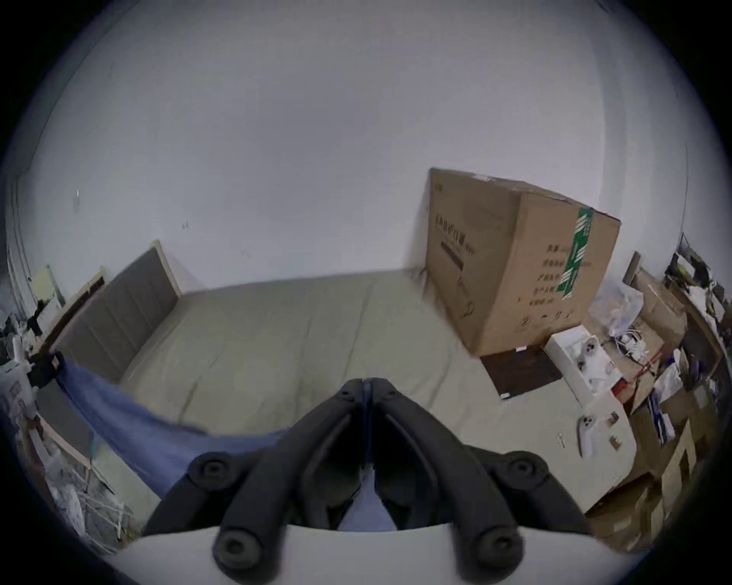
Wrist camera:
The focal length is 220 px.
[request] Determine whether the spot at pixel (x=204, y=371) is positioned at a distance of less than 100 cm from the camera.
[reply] Yes.
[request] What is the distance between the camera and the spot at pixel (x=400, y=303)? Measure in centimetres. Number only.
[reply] 86.4
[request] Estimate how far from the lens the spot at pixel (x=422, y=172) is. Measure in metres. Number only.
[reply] 0.830
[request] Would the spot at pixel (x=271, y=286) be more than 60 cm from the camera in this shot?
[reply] Yes.
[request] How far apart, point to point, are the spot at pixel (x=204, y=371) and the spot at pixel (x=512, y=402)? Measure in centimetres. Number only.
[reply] 98.6
